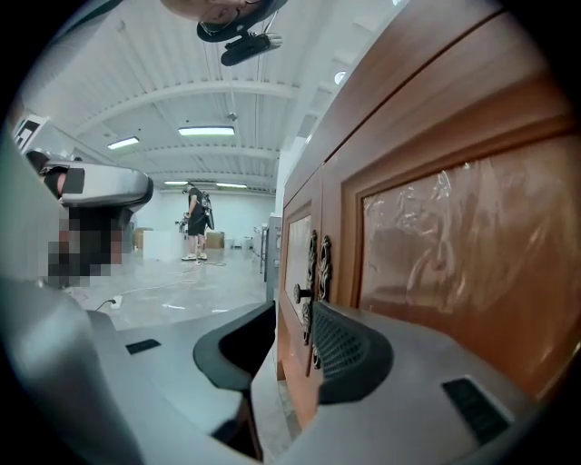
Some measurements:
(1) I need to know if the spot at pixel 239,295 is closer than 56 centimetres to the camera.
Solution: Nope
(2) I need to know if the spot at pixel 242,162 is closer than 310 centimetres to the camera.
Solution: Nope
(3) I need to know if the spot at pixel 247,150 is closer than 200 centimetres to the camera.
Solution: Nope
